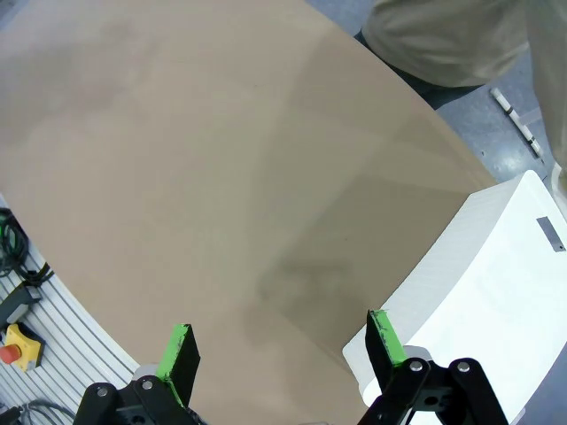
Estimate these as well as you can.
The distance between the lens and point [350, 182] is 17.2 inches.
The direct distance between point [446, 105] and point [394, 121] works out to 48.0 inches.
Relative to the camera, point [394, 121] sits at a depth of 17.7 inches.
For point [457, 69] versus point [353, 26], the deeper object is point [353, 26].
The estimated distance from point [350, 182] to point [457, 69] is 13.2 inches.
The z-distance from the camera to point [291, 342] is 16.4 inches.
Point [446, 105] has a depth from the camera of 54.9 inches.
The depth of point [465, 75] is 20.0 inches.
